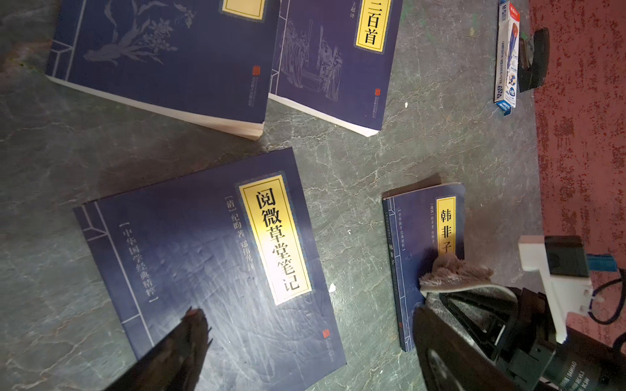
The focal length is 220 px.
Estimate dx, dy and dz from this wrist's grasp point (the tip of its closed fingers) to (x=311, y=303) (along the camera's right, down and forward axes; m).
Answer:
(0.001, 0.033, 0.083)

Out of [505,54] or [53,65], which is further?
[505,54]

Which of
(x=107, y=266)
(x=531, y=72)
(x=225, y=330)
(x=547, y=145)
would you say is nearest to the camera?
(x=107, y=266)

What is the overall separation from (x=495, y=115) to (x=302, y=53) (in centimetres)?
41.1

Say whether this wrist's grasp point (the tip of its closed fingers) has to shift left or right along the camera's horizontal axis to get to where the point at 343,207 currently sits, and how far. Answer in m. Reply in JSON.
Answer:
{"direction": "right", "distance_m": 0.037}

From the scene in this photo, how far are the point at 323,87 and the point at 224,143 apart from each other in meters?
0.111

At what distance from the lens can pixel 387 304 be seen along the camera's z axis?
10.74 inches

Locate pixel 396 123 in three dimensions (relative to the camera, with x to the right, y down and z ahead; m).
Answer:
(0.112, -0.087, 0.286)

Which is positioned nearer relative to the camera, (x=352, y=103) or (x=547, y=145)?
(x=352, y=103)

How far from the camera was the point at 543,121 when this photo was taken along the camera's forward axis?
0.538 m

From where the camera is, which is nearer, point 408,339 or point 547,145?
point 408,339

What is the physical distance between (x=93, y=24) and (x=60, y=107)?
5.4 cm

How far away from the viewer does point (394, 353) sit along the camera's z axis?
0.908 feet

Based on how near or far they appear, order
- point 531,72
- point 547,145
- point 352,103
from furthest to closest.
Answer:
1. point 547,145
2. point 531,72
3. point 352,103

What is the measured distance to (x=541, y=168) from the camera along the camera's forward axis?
548 mm

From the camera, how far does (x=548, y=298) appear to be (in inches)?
8.51

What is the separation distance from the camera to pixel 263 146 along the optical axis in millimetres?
202

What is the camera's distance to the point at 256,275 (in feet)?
0.527

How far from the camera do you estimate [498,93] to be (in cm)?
40.7

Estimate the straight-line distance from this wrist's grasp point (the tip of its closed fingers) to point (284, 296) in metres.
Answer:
0.081

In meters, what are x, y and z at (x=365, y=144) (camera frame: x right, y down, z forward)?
(0.065, -0.055, 0.261)

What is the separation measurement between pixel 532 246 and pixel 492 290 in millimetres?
66

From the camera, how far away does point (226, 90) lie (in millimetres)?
161

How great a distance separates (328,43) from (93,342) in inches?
11.68

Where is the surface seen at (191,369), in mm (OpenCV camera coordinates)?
(-45, 62, 83)

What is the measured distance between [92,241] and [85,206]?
1.9 centimetres

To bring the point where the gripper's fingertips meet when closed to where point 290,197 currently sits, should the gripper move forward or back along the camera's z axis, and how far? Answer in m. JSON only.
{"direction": "forward", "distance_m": 0.062}
